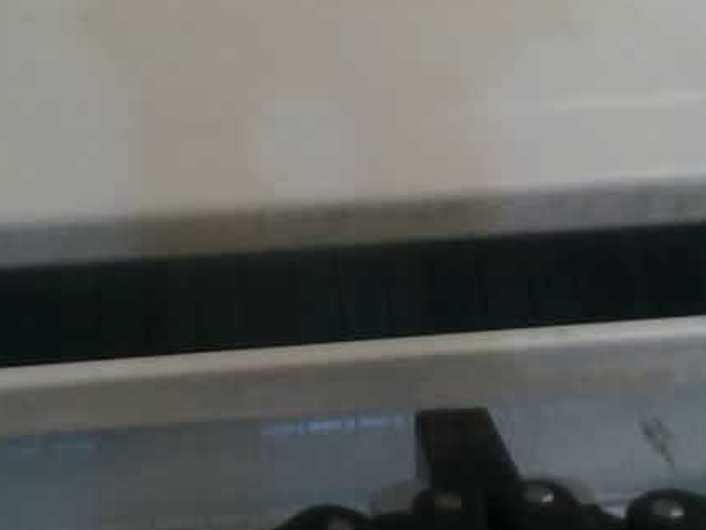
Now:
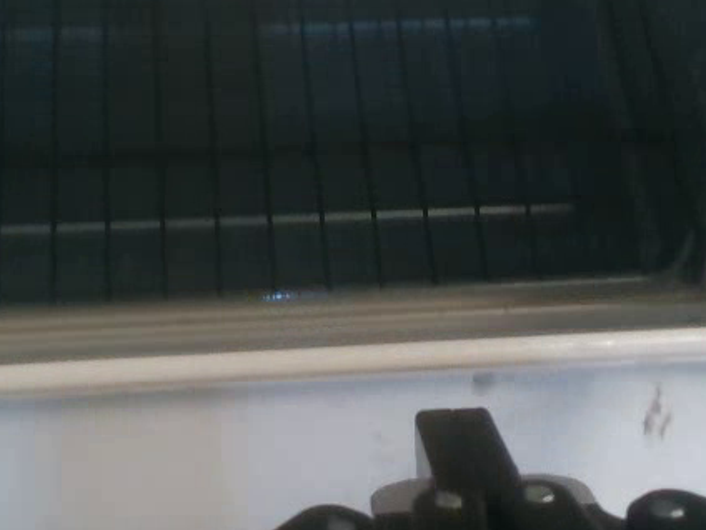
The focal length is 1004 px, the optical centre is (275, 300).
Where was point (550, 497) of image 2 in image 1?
on the gripper
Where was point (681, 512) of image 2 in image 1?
on the gripper
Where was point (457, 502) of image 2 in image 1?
on the gripper
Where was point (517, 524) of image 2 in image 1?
on the gripper
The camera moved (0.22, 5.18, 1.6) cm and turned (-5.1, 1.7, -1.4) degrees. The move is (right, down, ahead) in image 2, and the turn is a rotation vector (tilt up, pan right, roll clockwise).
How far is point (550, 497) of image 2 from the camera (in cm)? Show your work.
Match in image 1: it moves with the camera, so can't triangulate
Estimated depth ~ 13.8 cm
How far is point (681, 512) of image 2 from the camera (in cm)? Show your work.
Match in image 1: it moves with the camera, so can't triangulate
Estimated depth ~ 13.5 cm
